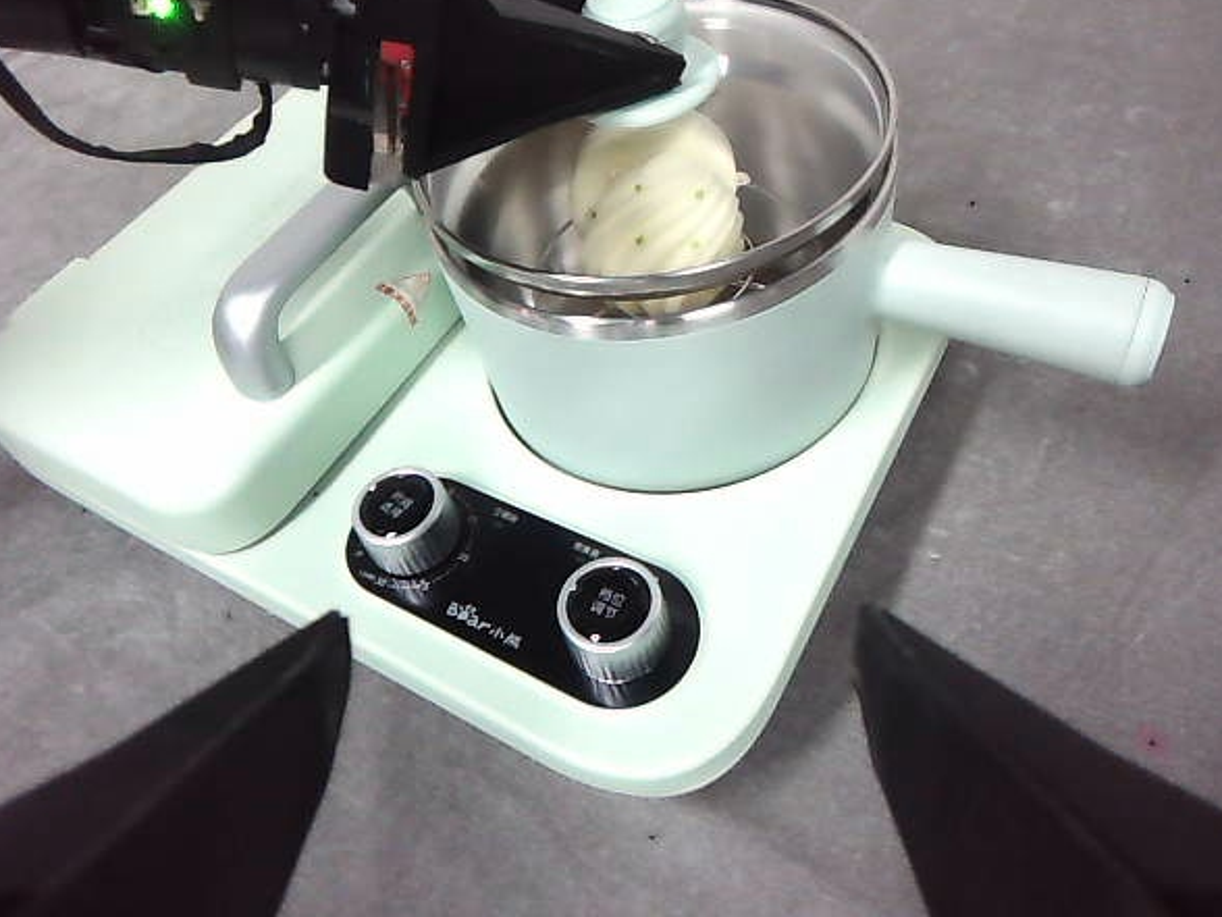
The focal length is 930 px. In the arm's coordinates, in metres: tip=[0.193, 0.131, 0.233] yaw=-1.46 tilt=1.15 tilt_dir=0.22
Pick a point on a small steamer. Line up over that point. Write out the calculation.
Small steamer: pixel (686, 369)
Spot straight below the gripper: below the picture
Gap right in the picture ≈ 0.007 m
Gap up in the picture ≈ 0.141 m
Picture right, in the arm's axes = (cos(yaw), sin(yaw)) = (cos(-1.46), sin(-1.46)) = (0.111, -0.994)
Picture up, in the arm's axes = (-sin(yaw), cos(yaw)) = (0.994, 0.111)
Move = gap right · picture right + gap up · picture up = 0.007 · (0.111, -0.994) + 0.141 · (0.994, 0.111) = (0.141, 0.009) m
Goal = tip + move = (0.193, 0.131) + (0.141, 0.009) = (0.334, 0.140) m
Length of the move = √(0.141² + 0.009²) = 0.141 m
Already lined up (within 0.02 m)? 0.141 ≥ 0.02, so no
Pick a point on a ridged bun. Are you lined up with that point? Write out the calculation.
Ridged bun: pixel (655, 208)
Spot straight below the gripper: below the picture
Gap right in the picture ≈ 0.002 m
Gap up in the picture ≈ 0.205 m
Picture right, in the arm's axes = (cos(yaw), sin(yaw)) = (cos(-1.46), sin(-1.46)) = (0.111, -0.994)
Picture up, in the arm's axes = (-sin(yaw), cos(yaw)) = (0.994, 0.111)
Move = gap right · picture right + gap up · picture up = 0.002 · (0.111, -0.994) + 0.205 · (0.994, 0.111) = (0.204, 0.021) m
Goal = tip + move = (0.193, 0.131) + (0.204, 0.021) = (0.397, 0.152) m
Length of the move = √(0.204² + 0.021²) = 0.205 m
Lined up (within 0.02 m)? 0.205 ≥ 0.02, so no
